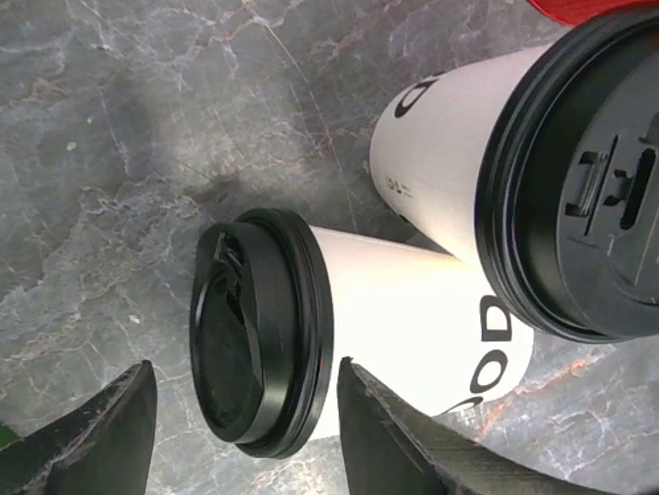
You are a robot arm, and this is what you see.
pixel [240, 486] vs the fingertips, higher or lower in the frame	Lower.
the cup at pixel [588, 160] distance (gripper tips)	4 in.
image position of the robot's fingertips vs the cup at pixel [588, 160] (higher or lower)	Lower.
